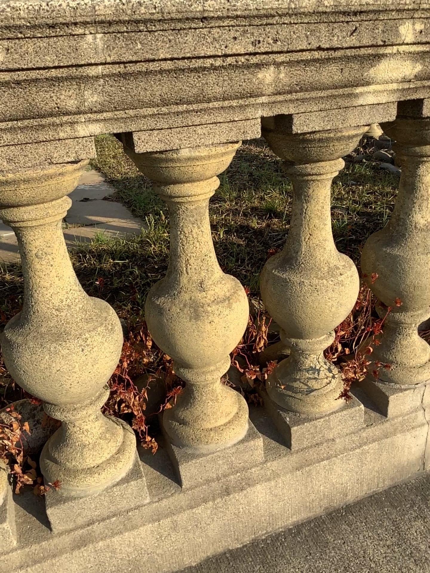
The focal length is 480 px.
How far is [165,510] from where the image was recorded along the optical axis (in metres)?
0.96

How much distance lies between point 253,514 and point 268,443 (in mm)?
164

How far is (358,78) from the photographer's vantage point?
73 cm

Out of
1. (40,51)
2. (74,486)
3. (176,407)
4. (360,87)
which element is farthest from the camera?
(176,407)

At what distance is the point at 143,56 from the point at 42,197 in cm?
25

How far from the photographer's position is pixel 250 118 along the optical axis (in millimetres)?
723

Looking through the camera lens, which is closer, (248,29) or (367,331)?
(248,29)

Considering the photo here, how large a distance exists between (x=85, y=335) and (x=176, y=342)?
166 millimetres

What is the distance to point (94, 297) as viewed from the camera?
1127 mm

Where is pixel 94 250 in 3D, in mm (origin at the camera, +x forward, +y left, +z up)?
(1918, 484, 119)

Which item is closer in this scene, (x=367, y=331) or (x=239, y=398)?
(x=239, y=398)

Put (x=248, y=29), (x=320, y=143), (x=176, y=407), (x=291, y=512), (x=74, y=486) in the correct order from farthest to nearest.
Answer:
1. (x=291, y=512)
2. (x=176, y=407)
3. (x=74, y=486)
4. (x=320, y=143)
5. (x=248, y=29)

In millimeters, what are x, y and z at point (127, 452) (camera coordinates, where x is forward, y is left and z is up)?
(943, 171, -341)

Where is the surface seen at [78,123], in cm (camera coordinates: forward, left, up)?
(63, 18, 21)

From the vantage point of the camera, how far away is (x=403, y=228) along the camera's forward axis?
1001 millimetres

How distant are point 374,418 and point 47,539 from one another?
2.44 ft

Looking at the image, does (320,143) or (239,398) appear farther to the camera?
(239,398)

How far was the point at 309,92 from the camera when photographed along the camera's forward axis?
2.36 feet

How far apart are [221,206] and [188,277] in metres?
1.46

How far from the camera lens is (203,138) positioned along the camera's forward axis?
717mm

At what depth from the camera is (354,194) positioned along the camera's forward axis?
7.70 ft

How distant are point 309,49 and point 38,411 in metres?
0.86

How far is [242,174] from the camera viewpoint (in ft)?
9.57
